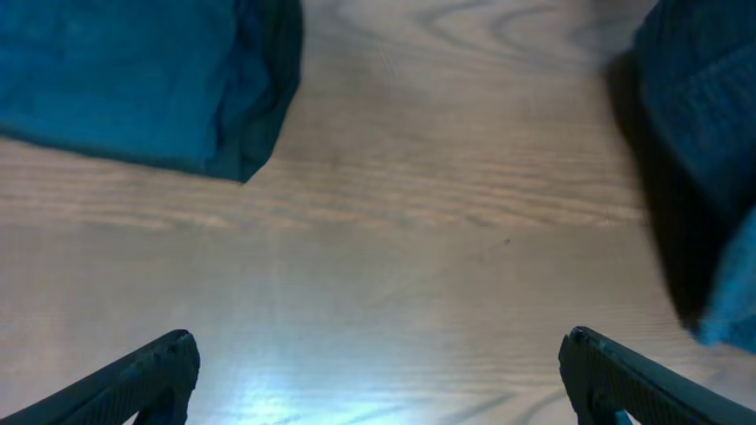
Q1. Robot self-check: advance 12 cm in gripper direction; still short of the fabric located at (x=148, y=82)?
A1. Yes

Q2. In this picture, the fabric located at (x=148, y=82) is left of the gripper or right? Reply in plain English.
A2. With the gripper as reference, the fabric located at (x=148, y=82) sits to the left.

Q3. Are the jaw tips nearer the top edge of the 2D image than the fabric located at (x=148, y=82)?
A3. No.

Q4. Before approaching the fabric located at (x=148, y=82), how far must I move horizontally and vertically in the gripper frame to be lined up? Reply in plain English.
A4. In the gripper frame, pointing the fingers straight at the fabric located at (x=148, y=82) calls for a shift of 19.4 cm left and 3.1 cm up.

